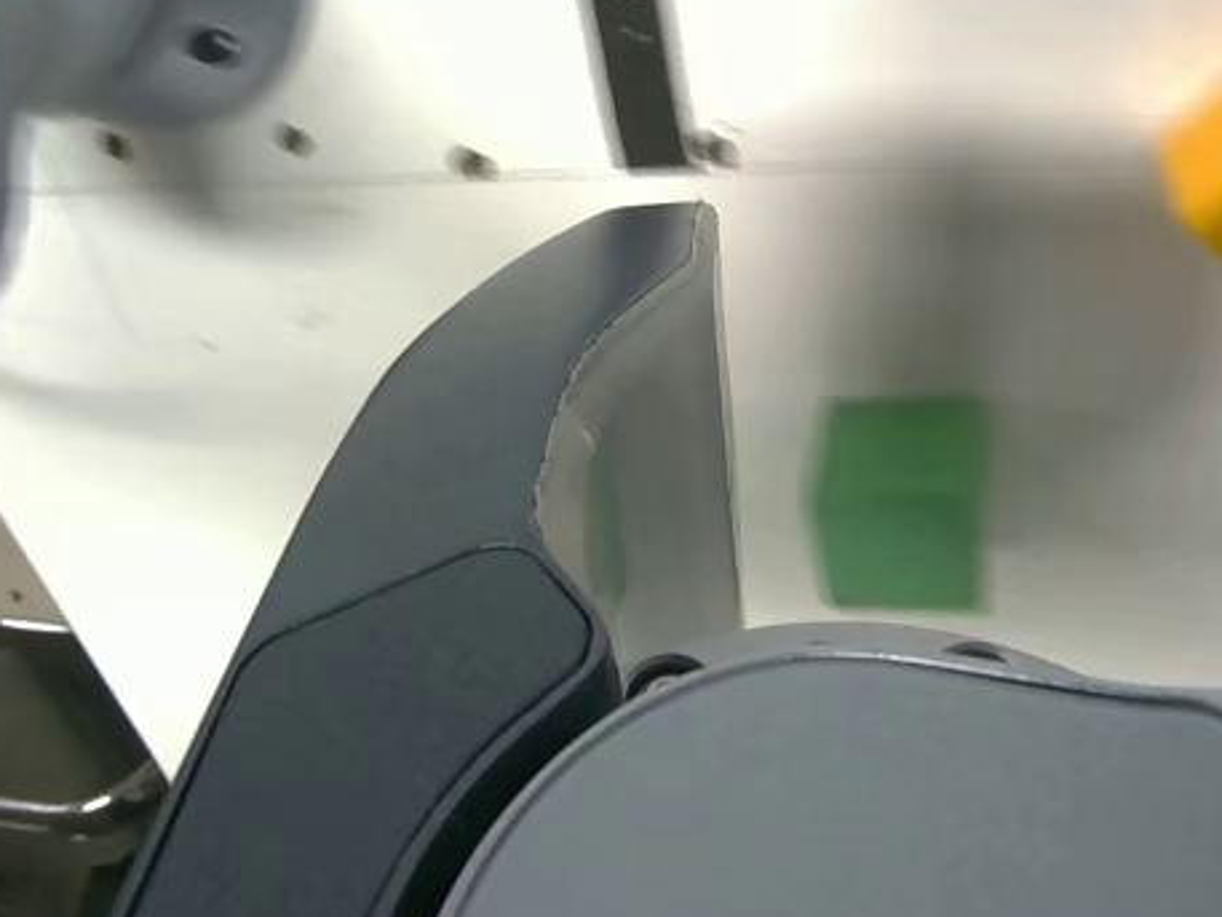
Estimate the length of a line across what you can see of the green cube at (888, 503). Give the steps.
Actual size ~ 4.0 cm
Edges: (808, 503), (982, 503)
Size in the image = 982 - 808 = 174 px
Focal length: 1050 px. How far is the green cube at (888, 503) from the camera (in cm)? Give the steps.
Distance from the camera = focal length * actual size / size in the image = 1050 * 4.0 / 174 = 24.1 cm
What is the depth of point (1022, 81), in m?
0.226
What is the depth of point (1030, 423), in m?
0.273
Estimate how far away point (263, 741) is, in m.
0.065
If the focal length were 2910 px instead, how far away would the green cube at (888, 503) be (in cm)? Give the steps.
Distance from the camera = focal length * actual size / size in the image = 2910 * 4.0 / 174 = 66.9 cm
